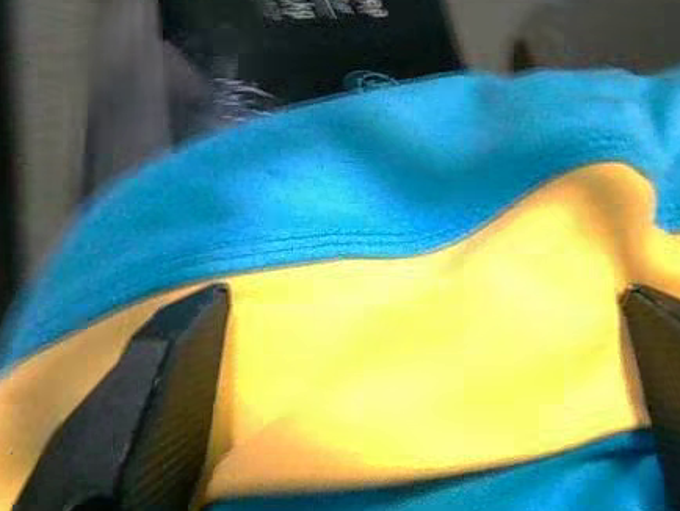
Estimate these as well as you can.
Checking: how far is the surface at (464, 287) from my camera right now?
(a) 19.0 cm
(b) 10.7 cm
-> b
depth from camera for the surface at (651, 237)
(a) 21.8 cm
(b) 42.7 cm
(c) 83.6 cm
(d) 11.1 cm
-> d
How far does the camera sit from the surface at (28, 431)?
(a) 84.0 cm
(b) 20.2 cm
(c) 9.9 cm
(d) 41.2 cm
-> c
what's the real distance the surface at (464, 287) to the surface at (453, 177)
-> 2.3 cm
